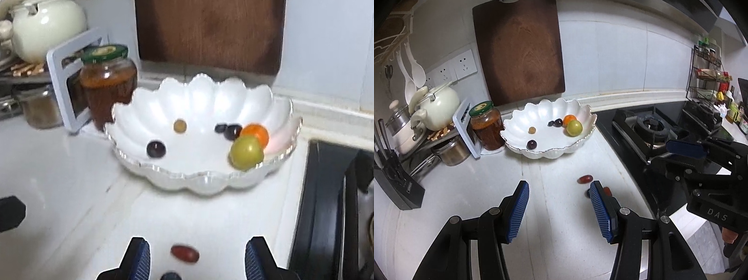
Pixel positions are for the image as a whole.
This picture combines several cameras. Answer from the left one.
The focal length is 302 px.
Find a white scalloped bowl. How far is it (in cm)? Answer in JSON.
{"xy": [207, 105], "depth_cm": 53.7}
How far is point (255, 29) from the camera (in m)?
0.44
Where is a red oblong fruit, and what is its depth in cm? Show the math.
Location: (185, 252)
Opposite edges: (170, 248), (198, 258)
Size in pixels = √((198 - 170)² + (258 - 248)²) = 30 px
True size ≈ 3.2 cm
Distance from the camera = focal length × true size / size in pixels = 302 × 3.2 / 30 = 32.2 cm
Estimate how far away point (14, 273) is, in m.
0.29
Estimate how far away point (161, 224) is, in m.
0.36
